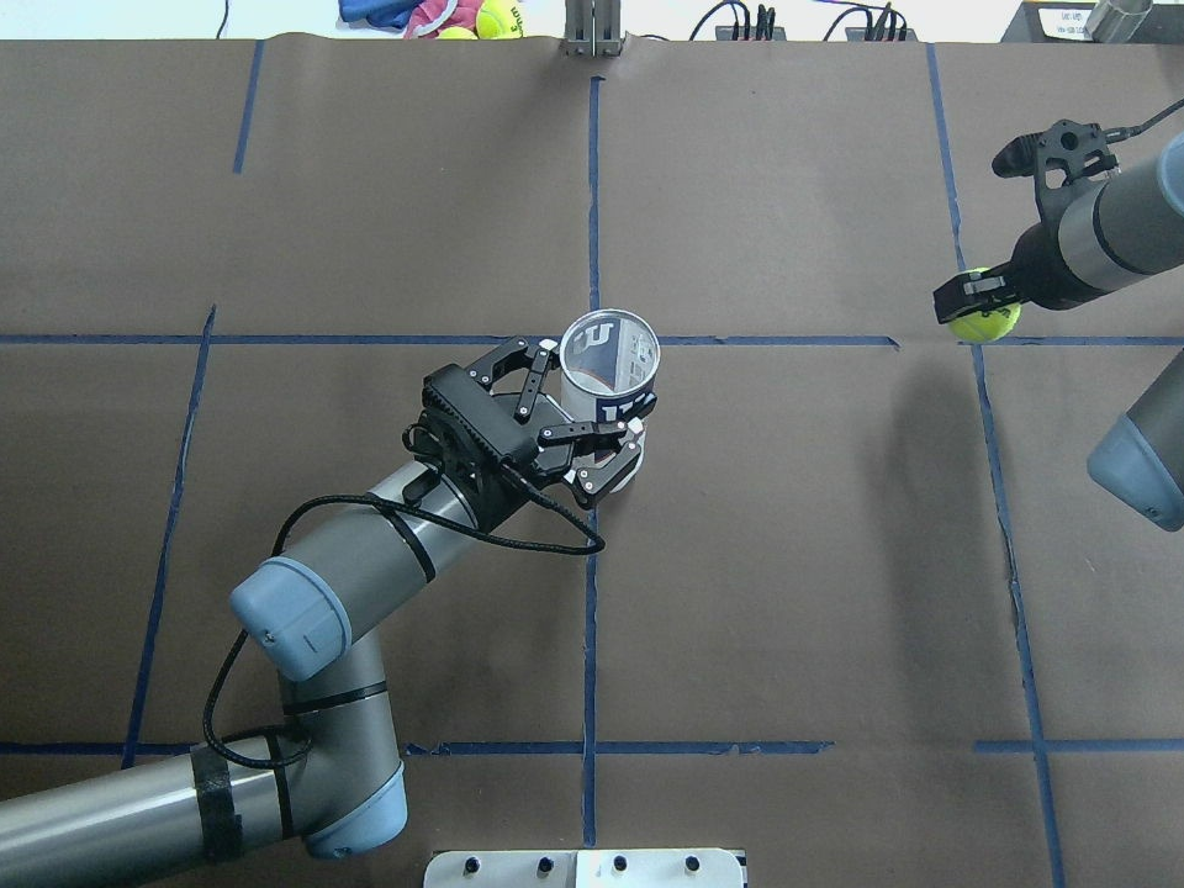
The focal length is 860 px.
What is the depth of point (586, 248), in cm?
93.4
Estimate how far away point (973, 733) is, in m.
0.763
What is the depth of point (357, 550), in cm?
54.5
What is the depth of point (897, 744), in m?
0.759
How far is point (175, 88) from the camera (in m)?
1.013
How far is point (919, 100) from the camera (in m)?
1.019
